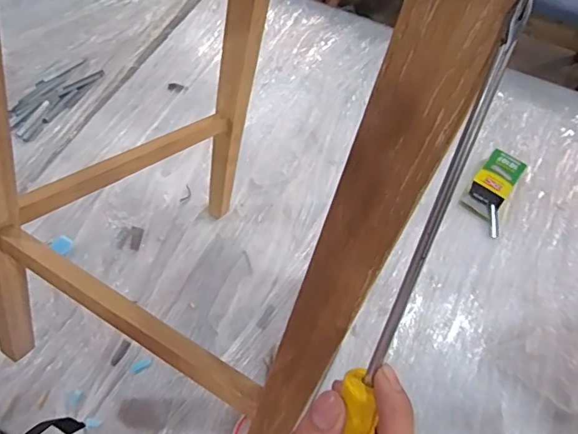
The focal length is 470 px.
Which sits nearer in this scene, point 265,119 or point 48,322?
point 48,322

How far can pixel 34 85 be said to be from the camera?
106.8cm

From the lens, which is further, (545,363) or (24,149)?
(24,149)

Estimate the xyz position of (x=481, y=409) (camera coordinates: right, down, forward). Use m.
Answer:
(0.319, 0.318, 0.780)

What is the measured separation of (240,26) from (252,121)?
390mm

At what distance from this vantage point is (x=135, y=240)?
891mm

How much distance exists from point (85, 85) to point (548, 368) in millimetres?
1106

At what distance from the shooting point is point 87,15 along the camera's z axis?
1191 mm

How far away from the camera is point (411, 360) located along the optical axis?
81.0cm

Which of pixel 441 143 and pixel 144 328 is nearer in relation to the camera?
pixel 441 143

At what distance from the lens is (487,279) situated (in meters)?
0.89

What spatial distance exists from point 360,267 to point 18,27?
4.031 feet

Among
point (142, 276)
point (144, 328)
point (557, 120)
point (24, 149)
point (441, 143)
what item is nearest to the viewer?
point (441, 143)

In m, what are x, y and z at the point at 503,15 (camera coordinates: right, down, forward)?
(0.080, -0.075, 0.176)

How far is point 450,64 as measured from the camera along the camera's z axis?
0.19 metres

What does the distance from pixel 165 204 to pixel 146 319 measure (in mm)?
504

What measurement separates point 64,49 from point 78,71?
0.08 m

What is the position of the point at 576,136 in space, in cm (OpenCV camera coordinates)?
(65.6, -18.5, 107.5)

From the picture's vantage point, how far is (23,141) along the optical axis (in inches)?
39.17

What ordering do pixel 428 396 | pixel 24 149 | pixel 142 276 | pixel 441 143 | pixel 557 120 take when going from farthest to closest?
pixel 557 120, pixel 24 149, pixel 142 276, pixel 428 396, pixel 441 143

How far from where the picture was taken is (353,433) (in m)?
0.24

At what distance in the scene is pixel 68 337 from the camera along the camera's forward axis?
803 millimetres

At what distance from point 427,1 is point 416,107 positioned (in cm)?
4.3
